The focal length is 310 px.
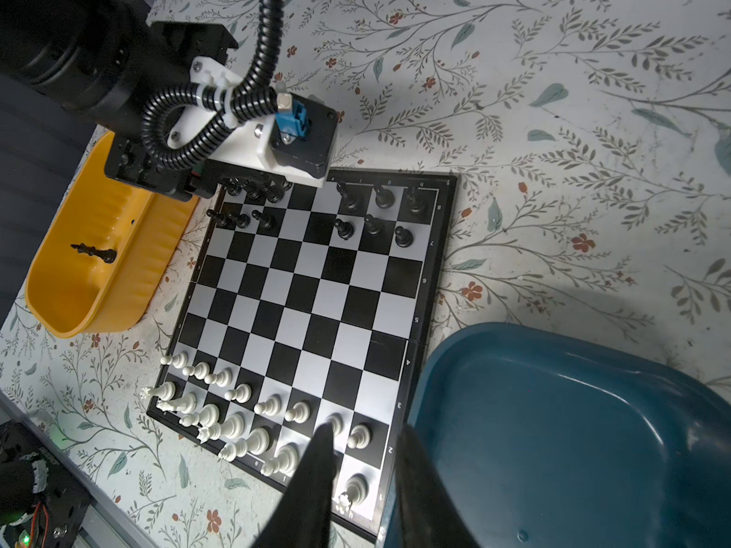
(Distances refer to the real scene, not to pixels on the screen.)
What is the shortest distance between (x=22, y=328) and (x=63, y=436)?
0.215 metres

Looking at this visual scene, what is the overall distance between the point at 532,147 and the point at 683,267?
138mm

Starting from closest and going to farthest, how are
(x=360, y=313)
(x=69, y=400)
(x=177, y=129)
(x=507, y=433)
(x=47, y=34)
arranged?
(x=47, y=34)
(x=177, y=129)
(x=507, y=433)
(x=360, y=313)
(x=69, y=400)

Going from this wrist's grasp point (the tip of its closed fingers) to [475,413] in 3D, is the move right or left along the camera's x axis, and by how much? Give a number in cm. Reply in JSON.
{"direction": "right", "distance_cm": 8.5}

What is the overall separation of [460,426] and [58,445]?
503mm

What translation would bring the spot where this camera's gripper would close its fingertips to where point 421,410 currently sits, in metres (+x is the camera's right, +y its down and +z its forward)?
(0.037, 0.034, 0.104)

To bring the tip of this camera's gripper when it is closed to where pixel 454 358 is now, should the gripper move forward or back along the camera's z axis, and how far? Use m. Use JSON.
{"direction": "forward", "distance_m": 0.134}

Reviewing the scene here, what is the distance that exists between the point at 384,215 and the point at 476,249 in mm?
88

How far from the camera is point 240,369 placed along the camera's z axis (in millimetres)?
307

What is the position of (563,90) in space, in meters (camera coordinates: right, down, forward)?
(0.178, -0.155, 0.272)

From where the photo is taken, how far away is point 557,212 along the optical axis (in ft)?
0.828

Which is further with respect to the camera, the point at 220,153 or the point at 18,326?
the point at 18,326

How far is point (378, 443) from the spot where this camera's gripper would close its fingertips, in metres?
0.171

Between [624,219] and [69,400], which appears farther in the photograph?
[69,400]

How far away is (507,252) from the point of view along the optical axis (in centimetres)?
25.9

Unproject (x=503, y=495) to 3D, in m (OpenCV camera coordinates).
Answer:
(0.098, 0.147, 0.220)

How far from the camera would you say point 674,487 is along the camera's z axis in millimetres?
187

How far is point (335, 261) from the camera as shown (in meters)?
0.297

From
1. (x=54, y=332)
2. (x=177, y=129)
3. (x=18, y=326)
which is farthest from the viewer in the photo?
(x=18, y=326)

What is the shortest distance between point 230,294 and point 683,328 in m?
0.384

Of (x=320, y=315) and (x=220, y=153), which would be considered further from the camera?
(x=320, y=315)

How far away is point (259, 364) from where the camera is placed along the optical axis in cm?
30.1

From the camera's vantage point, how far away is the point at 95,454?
37.3 cm

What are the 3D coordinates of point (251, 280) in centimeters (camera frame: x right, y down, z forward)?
(-12.1, 0.6, 32.8)

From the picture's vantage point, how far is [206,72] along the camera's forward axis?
16.8 centimetres

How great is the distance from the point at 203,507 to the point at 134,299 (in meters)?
0.231

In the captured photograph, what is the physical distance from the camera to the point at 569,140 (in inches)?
10.26
